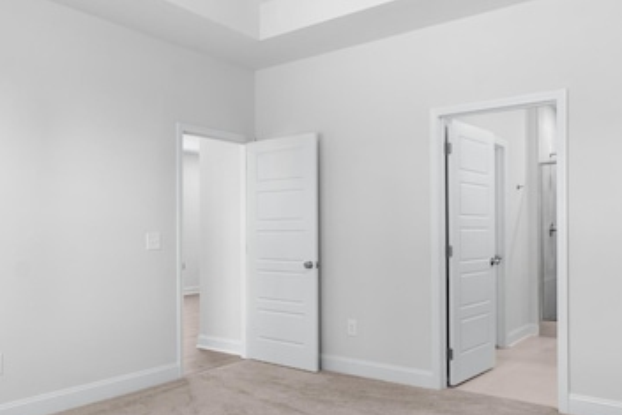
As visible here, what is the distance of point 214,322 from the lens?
18.5 ft

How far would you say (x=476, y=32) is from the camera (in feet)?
13.4

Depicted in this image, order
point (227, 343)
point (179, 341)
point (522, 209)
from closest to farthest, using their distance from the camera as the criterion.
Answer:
point (179, 341), point (227, 343), point (522, 209)

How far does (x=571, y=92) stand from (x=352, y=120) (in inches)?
64.8

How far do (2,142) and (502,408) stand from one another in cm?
364

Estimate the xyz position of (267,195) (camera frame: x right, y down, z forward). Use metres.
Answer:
(-0.40, -0.10, 5.01)

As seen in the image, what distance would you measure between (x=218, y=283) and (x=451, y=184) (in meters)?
2.59

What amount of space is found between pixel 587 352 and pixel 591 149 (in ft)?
4.18

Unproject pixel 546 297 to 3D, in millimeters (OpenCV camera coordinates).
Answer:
(3030, 1181, 7293)

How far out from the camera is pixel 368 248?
456cm

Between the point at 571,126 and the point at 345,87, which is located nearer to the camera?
the point at 571,126

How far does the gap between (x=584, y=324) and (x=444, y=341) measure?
3.28ft

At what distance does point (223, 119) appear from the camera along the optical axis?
495 cm

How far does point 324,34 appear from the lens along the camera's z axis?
4397 mm

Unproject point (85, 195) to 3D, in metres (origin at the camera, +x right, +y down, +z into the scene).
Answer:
(-1.57, -0.08, 3.81)

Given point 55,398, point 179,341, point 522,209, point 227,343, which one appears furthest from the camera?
point 522,209

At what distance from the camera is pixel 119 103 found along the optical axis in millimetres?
4054

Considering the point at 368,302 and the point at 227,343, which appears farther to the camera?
the point at 227,343

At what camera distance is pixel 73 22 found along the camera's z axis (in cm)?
378

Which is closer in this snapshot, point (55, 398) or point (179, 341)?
point (55, 398)

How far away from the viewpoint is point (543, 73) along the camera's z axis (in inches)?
150

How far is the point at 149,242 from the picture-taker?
421 centimetres

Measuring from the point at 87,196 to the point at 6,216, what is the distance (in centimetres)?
58
